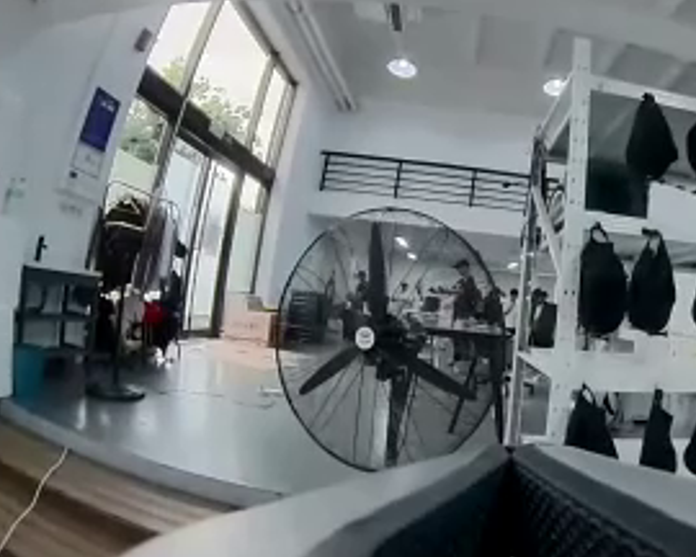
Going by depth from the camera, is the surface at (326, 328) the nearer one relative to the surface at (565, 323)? No
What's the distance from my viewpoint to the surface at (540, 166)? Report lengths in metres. 1.46
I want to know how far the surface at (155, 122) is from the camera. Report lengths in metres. 4.18
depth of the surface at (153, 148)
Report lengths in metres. 4.24
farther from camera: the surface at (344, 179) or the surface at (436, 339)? surface at (344, 179)
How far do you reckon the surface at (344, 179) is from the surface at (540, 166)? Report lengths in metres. 6.23
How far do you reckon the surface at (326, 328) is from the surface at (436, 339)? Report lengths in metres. 0.36
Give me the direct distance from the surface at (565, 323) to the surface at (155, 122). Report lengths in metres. 4.59
